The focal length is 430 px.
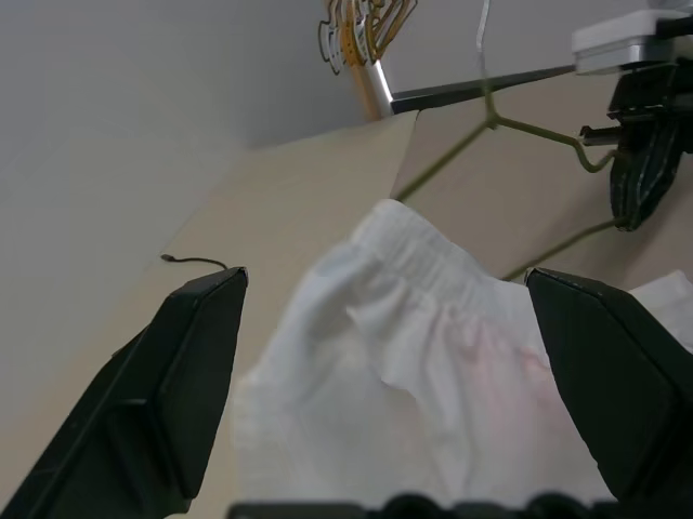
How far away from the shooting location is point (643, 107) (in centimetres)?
26.6

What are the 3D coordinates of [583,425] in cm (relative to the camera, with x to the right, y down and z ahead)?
(4.7, 3.2, 8.2)

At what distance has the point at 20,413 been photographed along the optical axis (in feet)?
1.561

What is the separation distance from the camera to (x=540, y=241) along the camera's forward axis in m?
0.392

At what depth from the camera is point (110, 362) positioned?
0.066m

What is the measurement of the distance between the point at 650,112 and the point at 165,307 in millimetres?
312

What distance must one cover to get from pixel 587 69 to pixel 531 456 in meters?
0.251

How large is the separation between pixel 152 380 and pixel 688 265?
37.6cm

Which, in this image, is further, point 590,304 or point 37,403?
point 37,403

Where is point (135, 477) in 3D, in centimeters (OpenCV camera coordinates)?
(-3.1, 3.2, 6.2)

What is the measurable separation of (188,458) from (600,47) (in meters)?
0.321

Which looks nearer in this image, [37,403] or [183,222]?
[37,403]

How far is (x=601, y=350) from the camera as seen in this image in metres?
0.076

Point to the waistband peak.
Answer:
(422, 261)

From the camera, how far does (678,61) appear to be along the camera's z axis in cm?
25.5

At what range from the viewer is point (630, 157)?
0.288m

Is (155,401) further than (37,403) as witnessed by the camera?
No

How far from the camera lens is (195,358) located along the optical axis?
0.071 metres
